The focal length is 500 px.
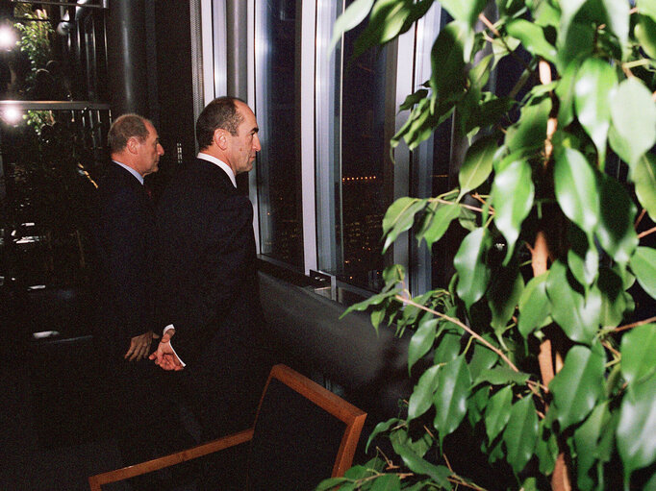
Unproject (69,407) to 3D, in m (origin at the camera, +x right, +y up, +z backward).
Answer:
(-1.47, -0.93, -2.86)

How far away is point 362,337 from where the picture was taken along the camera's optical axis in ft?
6.19

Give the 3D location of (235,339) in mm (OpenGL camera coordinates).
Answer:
(-377, -383, -2033)

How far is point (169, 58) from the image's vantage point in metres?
4.91

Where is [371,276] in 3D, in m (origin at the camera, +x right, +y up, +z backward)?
(0.23, -0.17, -2.68)

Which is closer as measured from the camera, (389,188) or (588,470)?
(588,470)

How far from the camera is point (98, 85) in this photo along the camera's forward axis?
242 inches

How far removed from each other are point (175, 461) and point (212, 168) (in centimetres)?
106

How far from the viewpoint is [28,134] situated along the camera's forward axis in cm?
411

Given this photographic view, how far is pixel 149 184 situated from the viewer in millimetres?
4828

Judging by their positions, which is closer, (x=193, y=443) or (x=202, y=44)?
(x=193, y=443)

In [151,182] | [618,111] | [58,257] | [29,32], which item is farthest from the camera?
[29,32]

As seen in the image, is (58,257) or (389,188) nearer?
(389,188)

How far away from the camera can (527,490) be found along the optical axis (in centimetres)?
74

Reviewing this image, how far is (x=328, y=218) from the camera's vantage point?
3129 millimetres

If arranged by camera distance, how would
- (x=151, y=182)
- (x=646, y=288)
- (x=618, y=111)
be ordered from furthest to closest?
1. (x=151, y=182)
2. (x=646, y=288)
3. (x=618, y=111)

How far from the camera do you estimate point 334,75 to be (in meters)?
2.95

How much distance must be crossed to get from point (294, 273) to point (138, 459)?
1.36 metres

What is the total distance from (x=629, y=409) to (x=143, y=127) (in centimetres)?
276

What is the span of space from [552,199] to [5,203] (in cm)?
465

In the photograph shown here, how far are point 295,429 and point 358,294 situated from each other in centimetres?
121

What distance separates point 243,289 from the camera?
2.02 m

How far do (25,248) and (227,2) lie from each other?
8.29 feet
